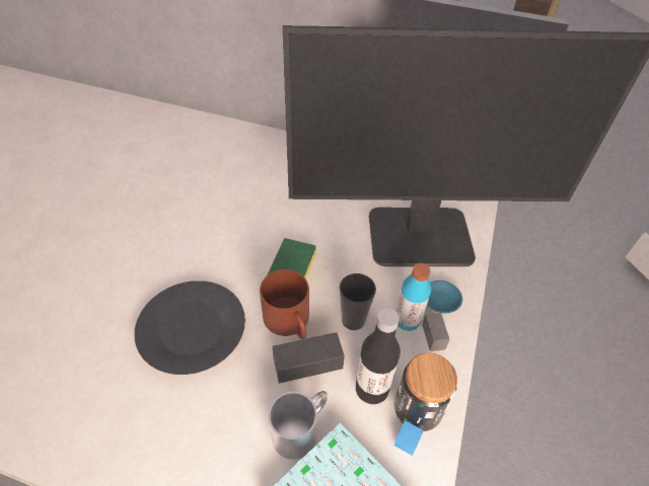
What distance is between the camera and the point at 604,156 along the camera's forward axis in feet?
7.850

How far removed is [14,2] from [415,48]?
116.7 cm

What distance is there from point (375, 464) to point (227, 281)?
45.9 centimetres

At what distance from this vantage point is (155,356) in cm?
89.9

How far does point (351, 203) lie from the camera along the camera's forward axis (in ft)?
3.887

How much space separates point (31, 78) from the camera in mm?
1489

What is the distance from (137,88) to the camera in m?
1.422

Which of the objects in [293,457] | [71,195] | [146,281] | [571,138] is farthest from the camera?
[71,195]

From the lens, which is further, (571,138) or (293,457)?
(571,138)

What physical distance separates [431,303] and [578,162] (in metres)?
0.386

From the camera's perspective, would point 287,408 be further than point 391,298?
No

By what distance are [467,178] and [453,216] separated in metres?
0.181

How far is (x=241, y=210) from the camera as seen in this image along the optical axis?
3.805 ft

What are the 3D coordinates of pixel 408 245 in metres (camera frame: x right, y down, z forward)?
(0.181, 0.005, 1.090)

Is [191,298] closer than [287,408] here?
No

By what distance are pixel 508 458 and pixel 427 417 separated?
85.7cm

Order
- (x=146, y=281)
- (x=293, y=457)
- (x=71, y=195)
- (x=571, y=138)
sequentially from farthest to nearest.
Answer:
1. (x=71, y=195)
2. (x=146, y=281)
3. (x=571, y=138)
4. (x=293, y=457)

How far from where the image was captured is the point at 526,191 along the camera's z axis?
1.013m

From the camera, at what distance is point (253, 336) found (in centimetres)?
94.5

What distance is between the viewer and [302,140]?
2.975 feet

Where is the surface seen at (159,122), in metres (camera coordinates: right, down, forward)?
(-0.447, -0.329, 1.368)

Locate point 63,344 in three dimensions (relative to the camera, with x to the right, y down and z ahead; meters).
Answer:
(-0.479, 0.187, 0.924)

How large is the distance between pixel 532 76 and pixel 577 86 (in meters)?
0.082
